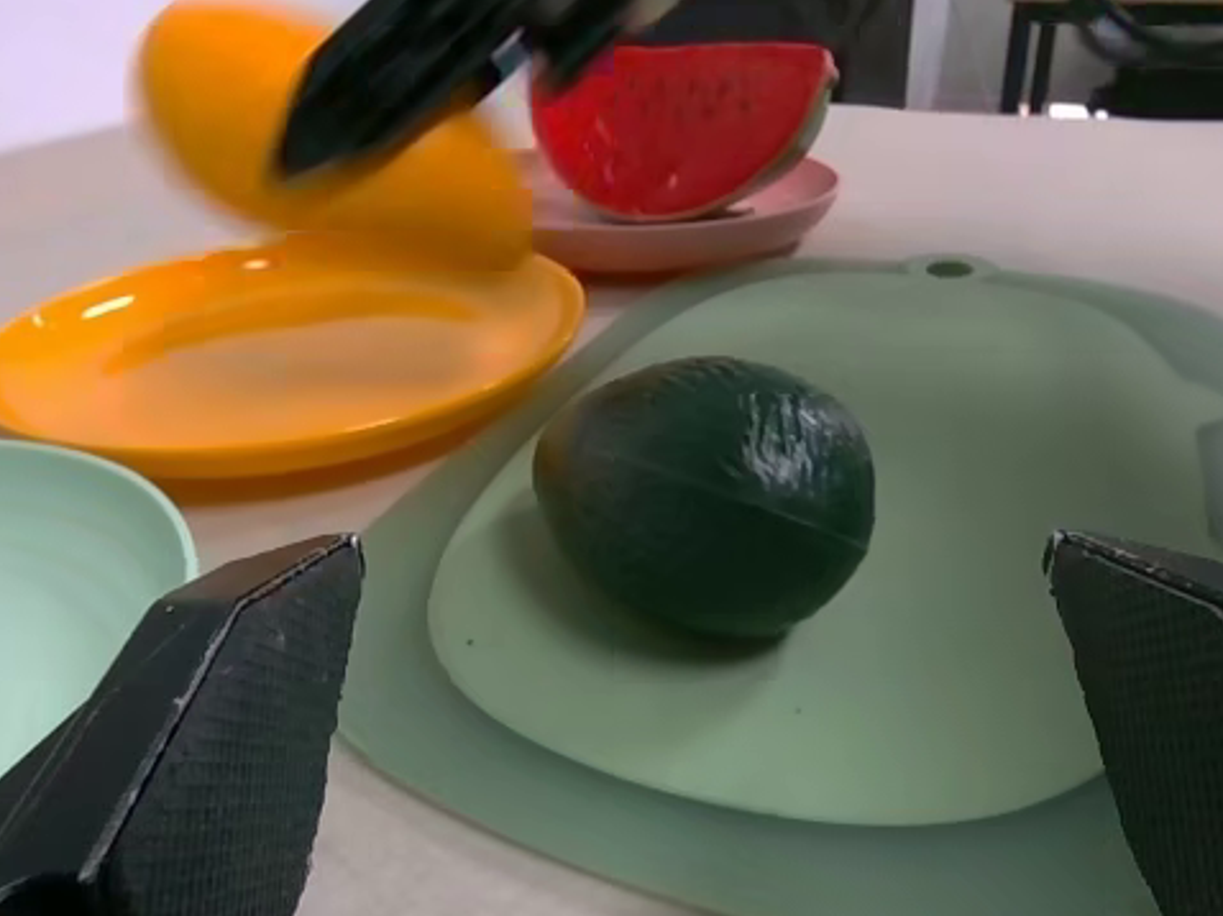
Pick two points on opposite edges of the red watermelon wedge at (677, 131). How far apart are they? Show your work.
True span ≈ 13.5 cm
Opposite edges: (536, 135), (818, 128)
Span in the image = √((818 - 536)² + (135 - 128)²) = 282 px
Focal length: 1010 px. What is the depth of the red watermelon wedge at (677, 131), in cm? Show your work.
Depth = focal length × true span / span in the image = 1010 × 13.5 / 282 = 48.4 cm
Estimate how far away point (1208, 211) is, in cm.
50.4
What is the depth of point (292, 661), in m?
0.08
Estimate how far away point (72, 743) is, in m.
0.06
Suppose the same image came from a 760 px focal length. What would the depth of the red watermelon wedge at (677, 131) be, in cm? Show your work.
Depth = focal length × true span / span in the image = 760 × 13.5 / 282 = 36.4 cm
